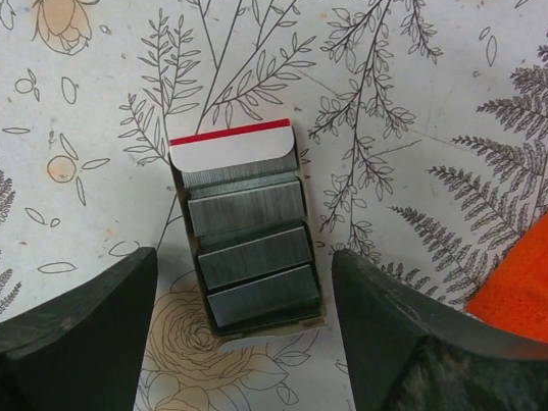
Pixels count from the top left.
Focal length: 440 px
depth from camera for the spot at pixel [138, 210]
0.147 m
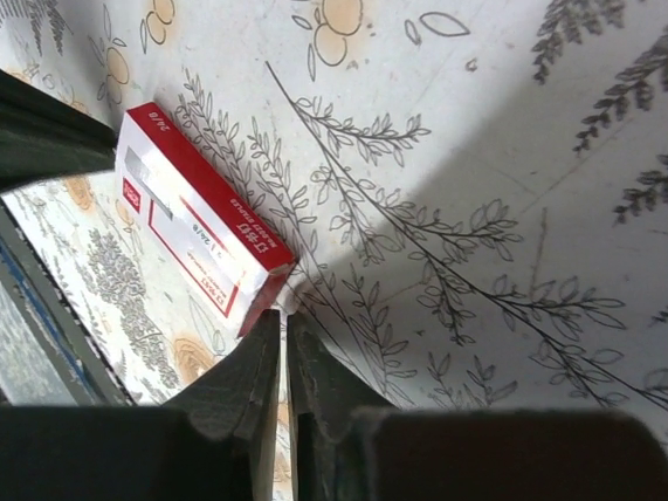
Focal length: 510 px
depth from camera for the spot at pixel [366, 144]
0.109 m
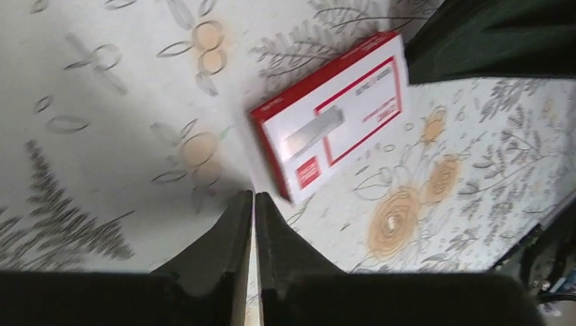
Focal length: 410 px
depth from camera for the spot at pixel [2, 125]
0.095 m
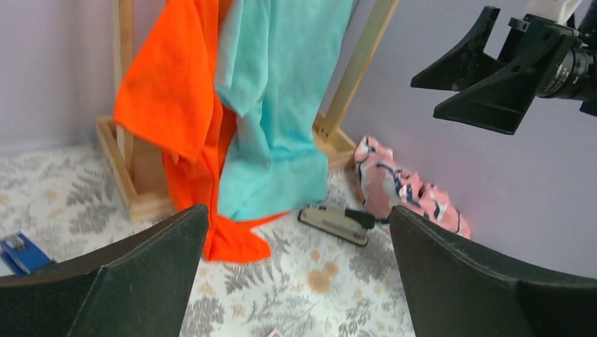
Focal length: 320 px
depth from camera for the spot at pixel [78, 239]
0.486 m
